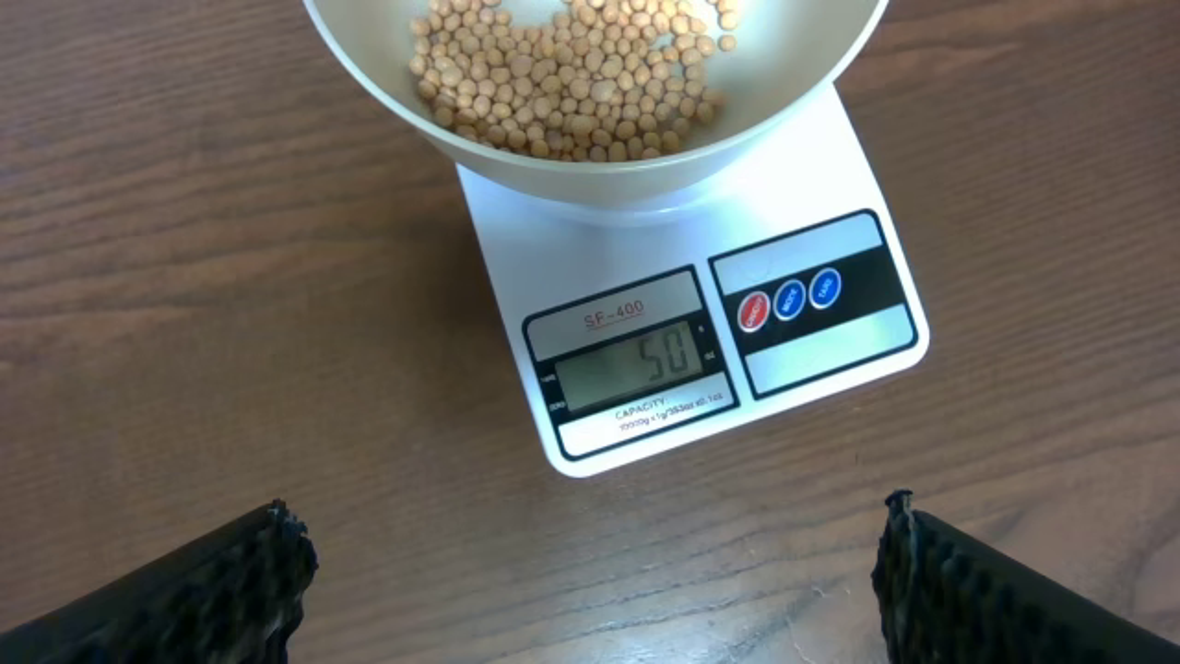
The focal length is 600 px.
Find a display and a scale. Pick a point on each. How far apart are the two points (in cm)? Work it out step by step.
Display: at (649, 360), depth ≈ 22.0 cm
Scale: at (710, 305), depth ≈ 22.2 cm
Offset in the image plane ≈ 3.1 cm
Depth offset = 22.2 − 22.0 = 0.2 cm
Total distance = √(offset in the image plane² + depth offset²) = √(3.1² + 0.2²) = 3.1 cm
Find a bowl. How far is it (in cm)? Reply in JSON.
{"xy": [801, 35], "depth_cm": 20.6}
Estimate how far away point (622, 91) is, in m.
0.210
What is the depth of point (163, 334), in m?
0.239
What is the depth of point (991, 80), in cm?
25.9
